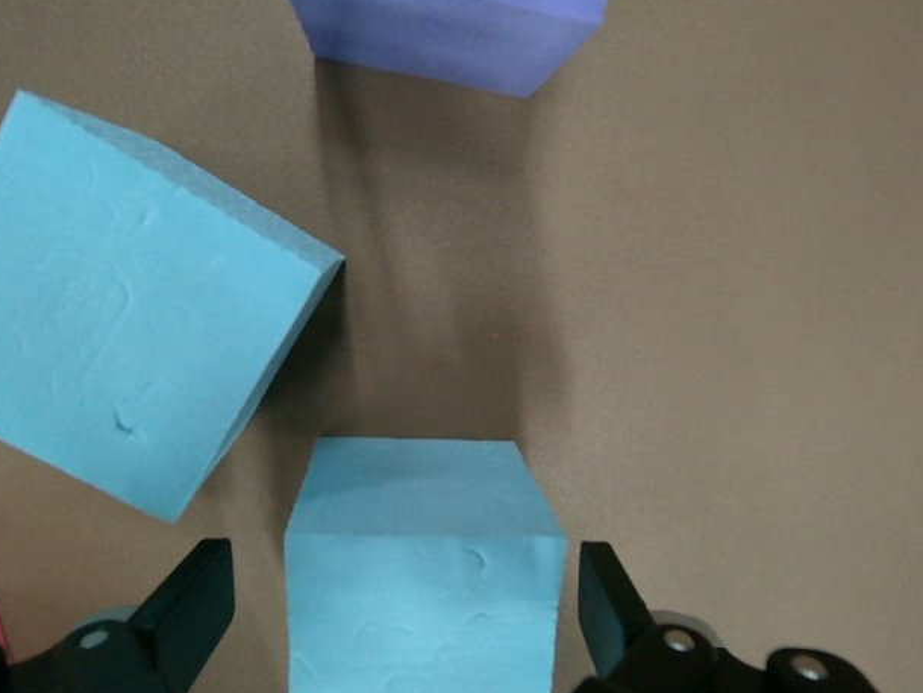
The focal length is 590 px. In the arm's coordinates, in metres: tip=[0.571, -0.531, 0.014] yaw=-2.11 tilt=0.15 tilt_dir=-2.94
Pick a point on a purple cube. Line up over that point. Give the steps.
Purple cube: pixel (493, 35)
Going straight down, the gripper lands at: (405, 574)
Gap right in the picture ≈ 0.020 m
Gap up in the picture ≈ 0.133 m
Picture right, in the arm's axes = (cos(yaw), sin(yaw)) = (cos(-2.11), sin(-2.11)) = (-0.513, -0.858)
Picture up, in the arm's axes = (-sin(yaw), cos(yaw)) = (0.858, -0.513)
Move = gap right * picture right + gap up * picture up = 0.020 * (-0.513, -0.858) + 0.133 * (0.858, -0.513) = (0.104, -0.085) m
Goal = tip + move = (0.571, -0.531) + (0.104, -0.085) = (0.675, -0.616) m
Distance to move = sqrt(0.104^2 + (-0.085)^2) = 0.134 m
Lined up before moving (within 0.02 m)? 0.134 >= 0.02, so no
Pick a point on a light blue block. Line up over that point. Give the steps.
Light blue block: pixel (426, 543)
Going straight down, the gripper lands at: (405, 574)
Gap right in the picture ≈ 0.004 m
Gap up in the picture ≈ 0.029 m
Picture right, in the arm's axes = (cos(yaw), sin(yaw)) = (cos(-2.11), sin(-2.11)) = (-0.513, -0.858)
Picture up, in the arm's axes = (-sin(yaw), cos(yaw)) = (0.858, -0.513)
Move = gap right * picture right + gap up * picture up = 0.004 * (-0.513, -0.858) + 0.029 * (0.858, -0.513) = (0.023, -0.018) m
Goal = tip + move = (0.571, -0.531) + (0.023, -0.018) = (0.594, -0.549) m
Distance to move = sqrt(0.023^2 + (-0.018)^2) = 0.029 m
Lined up before moving (within 0.02 m)? 0.029 >= 0.02, so no
